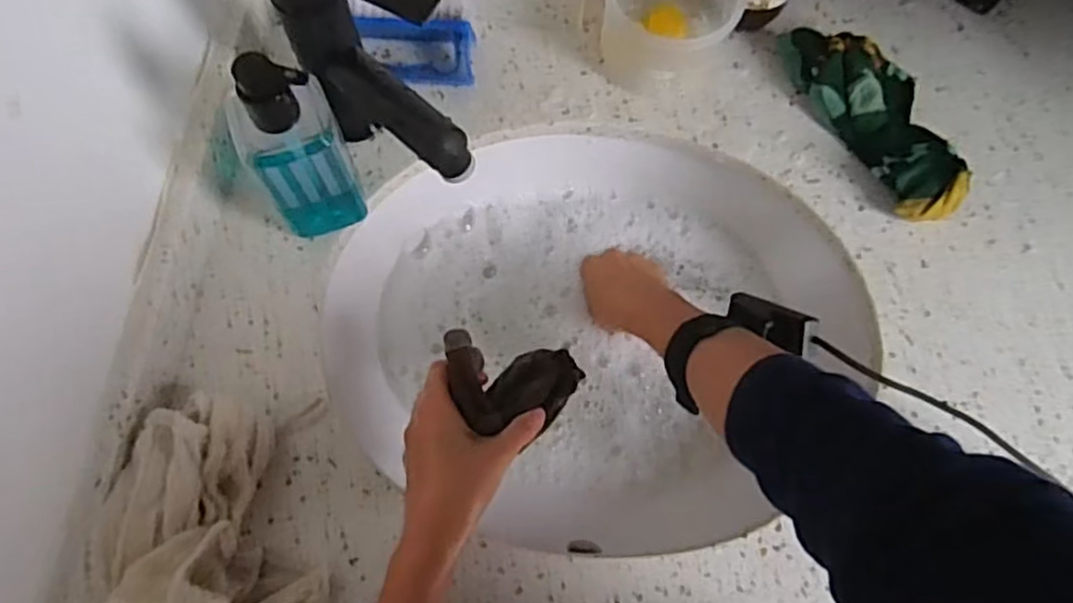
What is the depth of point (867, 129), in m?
0.527
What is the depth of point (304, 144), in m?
0.431
